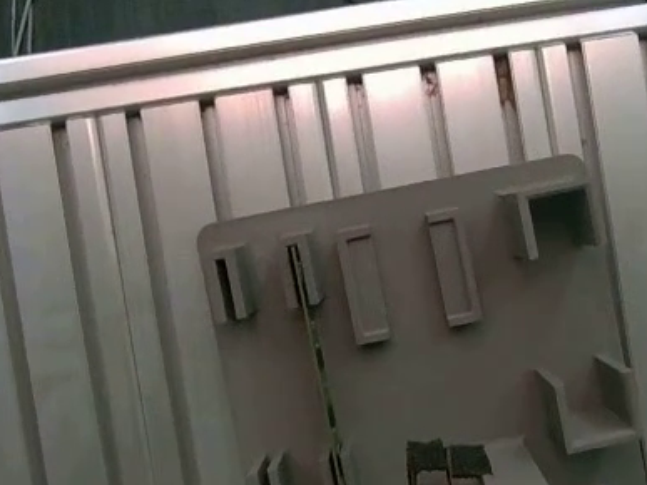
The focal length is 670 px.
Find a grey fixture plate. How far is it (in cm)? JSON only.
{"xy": [438, 383], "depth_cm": 34.6}
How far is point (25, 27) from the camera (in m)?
1.177
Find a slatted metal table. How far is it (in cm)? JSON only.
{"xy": [37, 358], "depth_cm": 35.0}
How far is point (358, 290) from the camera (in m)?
0.337
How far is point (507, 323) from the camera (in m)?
0.347
